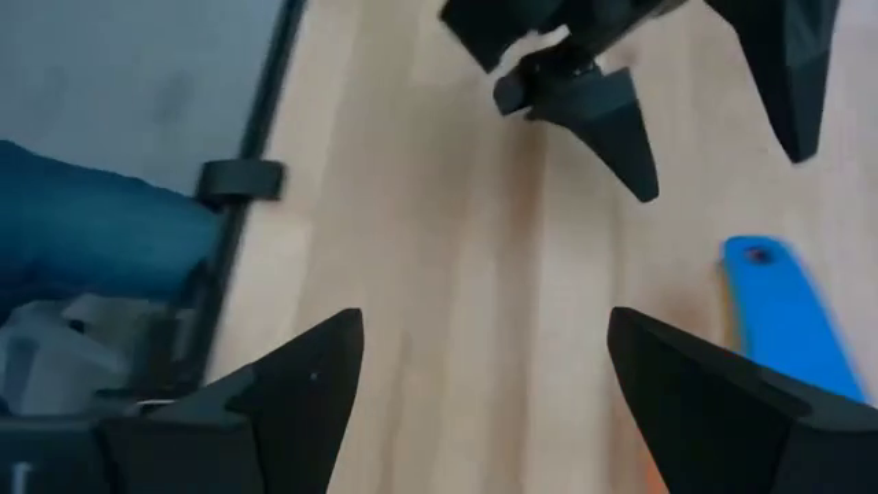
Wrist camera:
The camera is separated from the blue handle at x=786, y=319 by 169 mm.
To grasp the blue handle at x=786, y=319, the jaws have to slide right.
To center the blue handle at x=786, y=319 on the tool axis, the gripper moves 123 mm to the right and 29 mm down.
